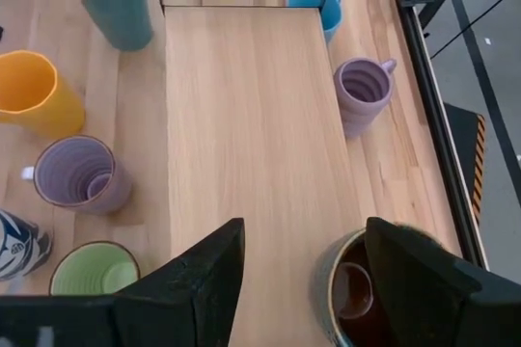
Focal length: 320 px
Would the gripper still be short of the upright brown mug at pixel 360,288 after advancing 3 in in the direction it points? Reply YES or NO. YES
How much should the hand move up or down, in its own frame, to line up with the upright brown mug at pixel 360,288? down: 6.2 in
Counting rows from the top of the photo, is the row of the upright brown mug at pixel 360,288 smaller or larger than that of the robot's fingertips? larger
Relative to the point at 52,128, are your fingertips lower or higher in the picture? lower
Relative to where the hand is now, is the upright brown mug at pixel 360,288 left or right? right
